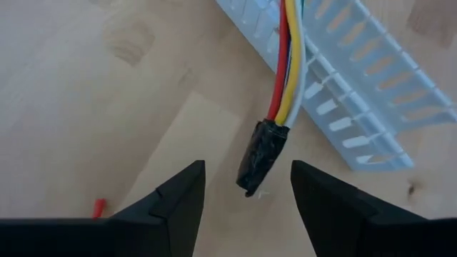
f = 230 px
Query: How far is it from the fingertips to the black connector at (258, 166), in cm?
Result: 0.4cm
